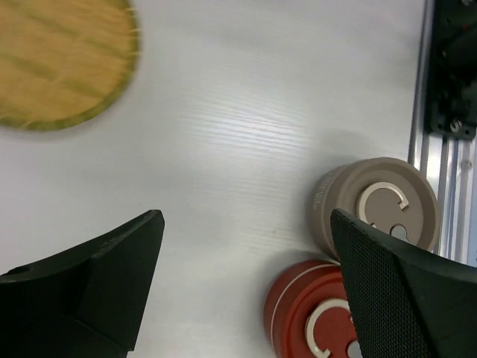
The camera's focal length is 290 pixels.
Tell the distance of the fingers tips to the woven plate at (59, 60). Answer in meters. 0.247 m
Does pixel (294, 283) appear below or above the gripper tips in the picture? below
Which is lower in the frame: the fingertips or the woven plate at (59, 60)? the fingertips
